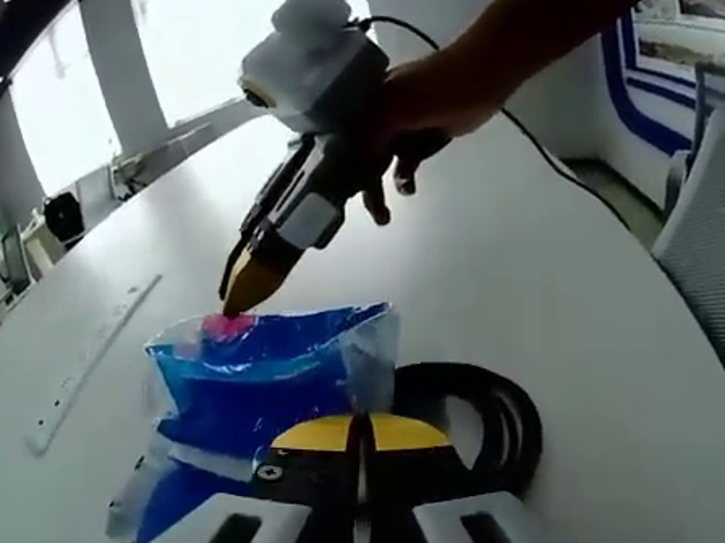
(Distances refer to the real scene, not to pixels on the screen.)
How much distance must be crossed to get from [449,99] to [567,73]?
2.292 metres

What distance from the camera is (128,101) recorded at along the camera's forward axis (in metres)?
2.151

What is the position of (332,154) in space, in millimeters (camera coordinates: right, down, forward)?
(-15, -60, 168)

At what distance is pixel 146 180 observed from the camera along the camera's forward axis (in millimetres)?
2297

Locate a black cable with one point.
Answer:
[536,139]

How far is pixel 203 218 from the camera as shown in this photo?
1.794 ft

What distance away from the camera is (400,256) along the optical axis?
322 mm

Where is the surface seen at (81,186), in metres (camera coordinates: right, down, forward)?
(-1.821, -0.555, 1.625)

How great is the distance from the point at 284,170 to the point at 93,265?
581mm

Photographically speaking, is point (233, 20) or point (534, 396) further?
point (233, 20)

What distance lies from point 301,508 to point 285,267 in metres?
0.143

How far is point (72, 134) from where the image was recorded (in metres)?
2.319

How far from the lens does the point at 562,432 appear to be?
151mm

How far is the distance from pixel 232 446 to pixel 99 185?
2.520 metres

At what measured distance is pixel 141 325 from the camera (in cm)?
32.4

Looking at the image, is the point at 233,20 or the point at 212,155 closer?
the point at 212,155

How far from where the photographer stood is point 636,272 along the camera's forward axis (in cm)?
22.6

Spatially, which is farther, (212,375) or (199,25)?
(199,25)
